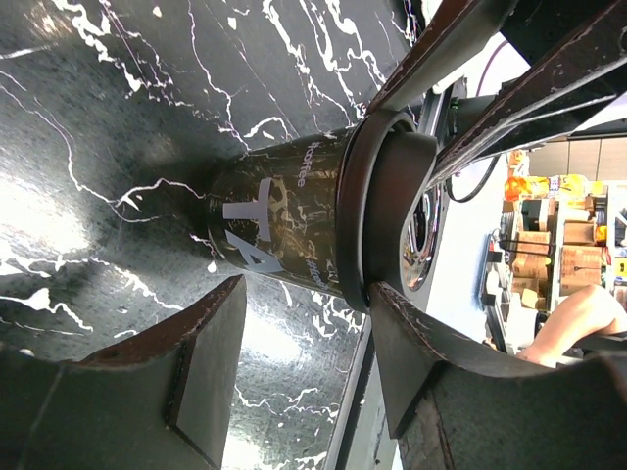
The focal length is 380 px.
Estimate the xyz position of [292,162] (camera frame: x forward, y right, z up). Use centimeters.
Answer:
(16.1, -0.9, 3.2)

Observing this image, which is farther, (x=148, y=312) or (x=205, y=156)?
(x=205, y=156)

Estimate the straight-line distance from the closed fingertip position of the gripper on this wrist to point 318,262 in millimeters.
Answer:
10

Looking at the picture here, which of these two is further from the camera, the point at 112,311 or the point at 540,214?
the point at 540,214

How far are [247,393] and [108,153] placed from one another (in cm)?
16.1

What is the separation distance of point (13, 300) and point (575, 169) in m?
4.738

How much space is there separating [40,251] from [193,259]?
0.071 m

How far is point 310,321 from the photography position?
0.292 m

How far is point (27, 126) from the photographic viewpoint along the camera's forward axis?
13.5 cm

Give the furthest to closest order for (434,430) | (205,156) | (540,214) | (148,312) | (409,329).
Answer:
(540,214), (205,156), (148,312), (409,329), (434,430)

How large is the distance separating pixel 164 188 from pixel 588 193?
1.068 metres

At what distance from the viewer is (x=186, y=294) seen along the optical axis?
196 millimetres

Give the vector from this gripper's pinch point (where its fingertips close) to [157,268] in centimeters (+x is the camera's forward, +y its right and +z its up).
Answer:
(3.2, -7.3, 0.5)

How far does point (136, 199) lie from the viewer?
17.1cm

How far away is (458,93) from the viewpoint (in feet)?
1.840

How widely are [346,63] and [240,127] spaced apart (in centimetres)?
14.3

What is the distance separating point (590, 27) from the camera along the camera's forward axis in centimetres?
11.4

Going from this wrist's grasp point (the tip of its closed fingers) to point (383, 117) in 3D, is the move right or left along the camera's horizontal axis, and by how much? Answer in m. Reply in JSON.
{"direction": "right", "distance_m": 0.028}

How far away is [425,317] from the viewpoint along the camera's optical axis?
10.2 centimetres

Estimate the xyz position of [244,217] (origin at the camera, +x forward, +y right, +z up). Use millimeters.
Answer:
(174, -32, 9)

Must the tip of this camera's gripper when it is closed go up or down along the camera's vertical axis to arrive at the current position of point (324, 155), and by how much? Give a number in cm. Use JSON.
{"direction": "up", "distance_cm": 5.2}

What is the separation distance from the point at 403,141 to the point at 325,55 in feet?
0.585

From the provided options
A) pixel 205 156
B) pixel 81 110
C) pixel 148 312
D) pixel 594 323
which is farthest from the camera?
pixel 594 323

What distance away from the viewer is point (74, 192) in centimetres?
14.9

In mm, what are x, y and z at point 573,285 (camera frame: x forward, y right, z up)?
(3460, 2367, -429)

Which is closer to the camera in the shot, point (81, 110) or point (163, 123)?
point (81, 110)

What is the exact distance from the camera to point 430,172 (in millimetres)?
143
